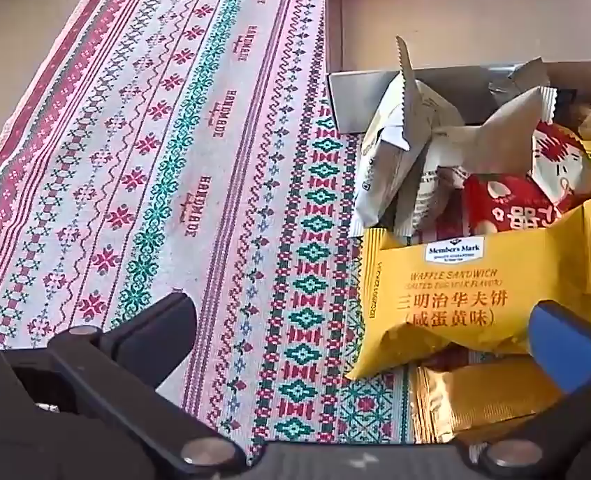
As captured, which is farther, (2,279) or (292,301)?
(2,279)

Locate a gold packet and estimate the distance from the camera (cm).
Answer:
(484, 395), 20.4 cm

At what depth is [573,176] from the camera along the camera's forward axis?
0.198 metres

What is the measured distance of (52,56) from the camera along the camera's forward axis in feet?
1.307

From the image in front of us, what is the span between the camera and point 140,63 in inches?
14.51

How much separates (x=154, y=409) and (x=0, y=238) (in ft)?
0.935

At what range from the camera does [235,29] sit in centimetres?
36.8

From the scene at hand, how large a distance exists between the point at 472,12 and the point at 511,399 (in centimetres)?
27.8

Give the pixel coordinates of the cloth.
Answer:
(170,158)

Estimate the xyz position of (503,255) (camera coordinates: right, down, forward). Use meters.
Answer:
(0.078, 0.007, 0.185)

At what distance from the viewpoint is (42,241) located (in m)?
0.296

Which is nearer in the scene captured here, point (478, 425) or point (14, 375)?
point (14, 375)

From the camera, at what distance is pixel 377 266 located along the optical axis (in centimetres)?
22.3

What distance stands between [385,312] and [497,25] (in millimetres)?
245

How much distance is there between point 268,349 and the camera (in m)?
0.242

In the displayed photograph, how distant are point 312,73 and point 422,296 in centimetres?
19.6

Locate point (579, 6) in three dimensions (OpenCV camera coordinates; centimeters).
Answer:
(21.6, -17.8, 32.8)

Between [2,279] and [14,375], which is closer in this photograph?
[14,375]

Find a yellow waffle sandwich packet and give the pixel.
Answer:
(484,283)

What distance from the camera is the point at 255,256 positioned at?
0.880ft
